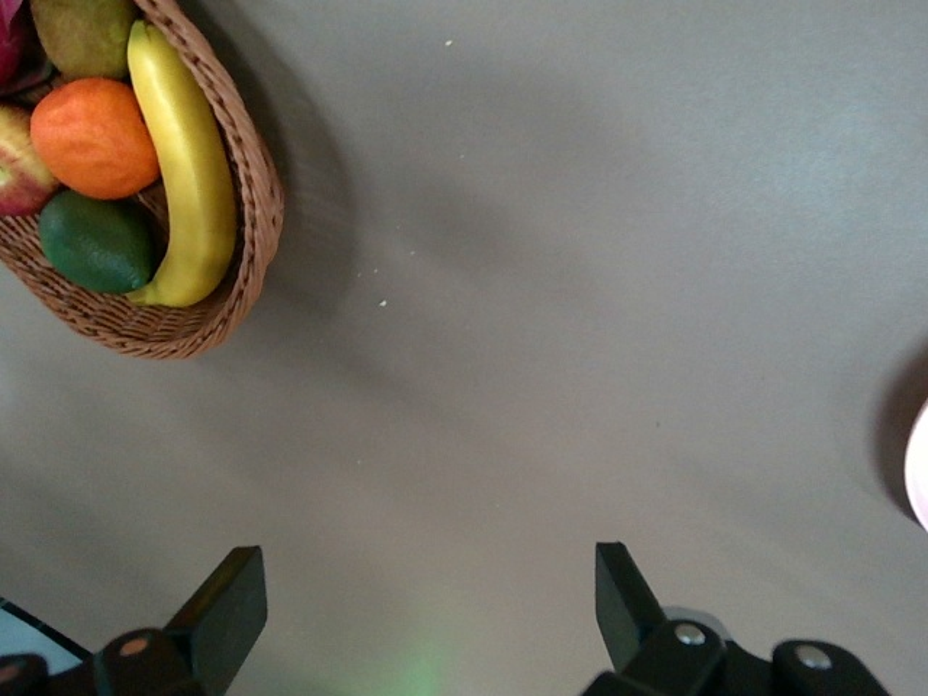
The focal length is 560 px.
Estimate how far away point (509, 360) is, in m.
0.41
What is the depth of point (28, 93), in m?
0.40
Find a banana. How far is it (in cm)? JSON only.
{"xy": [171, 100], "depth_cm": 34.8}
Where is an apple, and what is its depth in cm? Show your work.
Position in the image: (26, 181)
Edges: (29, 113), (29, 213)
Span in pixels = 213 - 113 = 100 px
Actual span ≈ 6.6 cm
Distance = focal length · actual span / span in pixels = 560 · 6.6 / 100 = 37.0 cm
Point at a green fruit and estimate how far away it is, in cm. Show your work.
Position in the image: (97, 242)
Edges: (90, 288), (104, 200)
Span in pixels = √((104 - 90)² + (288 - 200)²) = 89 px
Actual span ≈ 6.4 cm
Distance = focal length · actual span / span in pixels = 560 · 6.4 / 89 = 40.3 cm
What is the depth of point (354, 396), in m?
0.46
